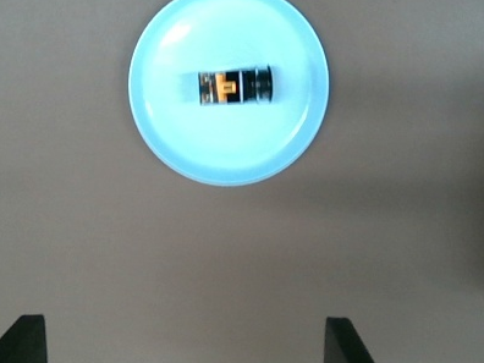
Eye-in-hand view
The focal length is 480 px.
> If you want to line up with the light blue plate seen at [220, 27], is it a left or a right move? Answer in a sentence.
For alignment with the light blue plate seen at [220, 27], the direction of travel is right.
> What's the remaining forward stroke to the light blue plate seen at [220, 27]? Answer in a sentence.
Counting only the direction the gripper points, the light blue plate seen at [220, 27] is ahead of the jaw tips by 290 millimetres.
